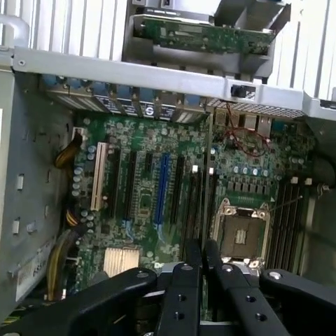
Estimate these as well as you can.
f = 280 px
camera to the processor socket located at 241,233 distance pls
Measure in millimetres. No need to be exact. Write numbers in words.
Three hundred eighty millimetres.
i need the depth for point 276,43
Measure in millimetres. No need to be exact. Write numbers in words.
Three hundred eighty-nine millimetres.
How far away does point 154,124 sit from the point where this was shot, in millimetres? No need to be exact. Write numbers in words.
Three hundred sixty-eight millimetres.
